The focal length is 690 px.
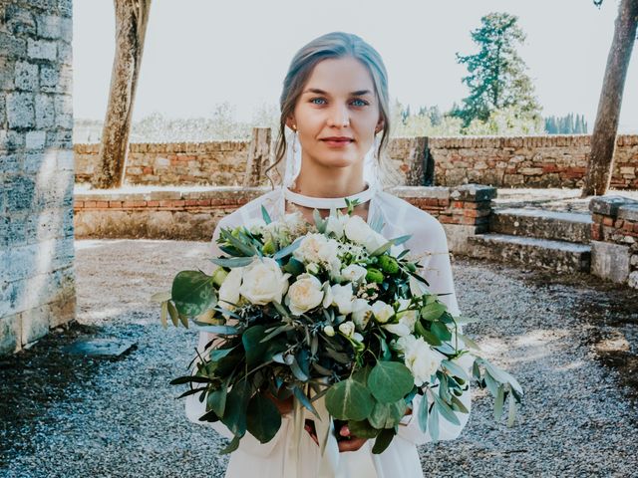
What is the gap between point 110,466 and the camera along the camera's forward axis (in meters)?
3.62

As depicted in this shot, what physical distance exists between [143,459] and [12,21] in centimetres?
335

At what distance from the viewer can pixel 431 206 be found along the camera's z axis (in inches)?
371

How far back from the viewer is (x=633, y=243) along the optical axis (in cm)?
712

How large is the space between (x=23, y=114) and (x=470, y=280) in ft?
16.1

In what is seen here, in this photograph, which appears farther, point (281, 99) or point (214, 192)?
point (214, 192)

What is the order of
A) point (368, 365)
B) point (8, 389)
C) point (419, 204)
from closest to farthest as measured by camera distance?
1. point (368, 365)
2. point (8, 389)
3. point (419, 204)

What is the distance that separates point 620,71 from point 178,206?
23.2ft

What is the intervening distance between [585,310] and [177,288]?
18.9 feet

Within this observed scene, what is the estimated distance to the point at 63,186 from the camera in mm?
5617

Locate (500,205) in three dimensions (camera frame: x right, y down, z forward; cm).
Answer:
(282, -52, 1070)

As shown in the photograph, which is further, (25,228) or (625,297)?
(625,297)

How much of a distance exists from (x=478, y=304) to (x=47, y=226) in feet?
13.2

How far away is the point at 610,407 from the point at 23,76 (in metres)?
4.70

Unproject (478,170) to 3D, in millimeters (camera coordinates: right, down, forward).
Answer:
(3151, -1353, 13680)

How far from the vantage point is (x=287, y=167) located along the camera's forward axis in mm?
2004

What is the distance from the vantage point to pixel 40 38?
5.29 m

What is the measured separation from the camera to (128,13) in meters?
11.4

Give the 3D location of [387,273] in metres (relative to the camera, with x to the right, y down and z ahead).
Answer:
(0.15, 0.07, 1.47)

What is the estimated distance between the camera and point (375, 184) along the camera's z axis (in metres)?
1.91

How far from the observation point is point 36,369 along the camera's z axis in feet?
16.1

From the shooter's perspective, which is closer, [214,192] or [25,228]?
[25,228]

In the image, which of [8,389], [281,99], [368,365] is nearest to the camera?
[368,365]
